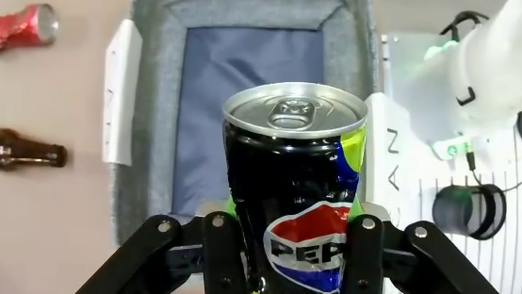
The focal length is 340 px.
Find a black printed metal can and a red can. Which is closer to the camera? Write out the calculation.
Black printed metal can: at (295, 134), depth ≈ 10.4 cm
Red can: at (33, 25), depth ≈ 36.5 cm
Compare the depths: 10.4 < 36.5
Answer: black printed metal can
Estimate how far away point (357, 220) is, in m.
0.11
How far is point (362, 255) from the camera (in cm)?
9.6
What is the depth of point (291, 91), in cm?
13.1
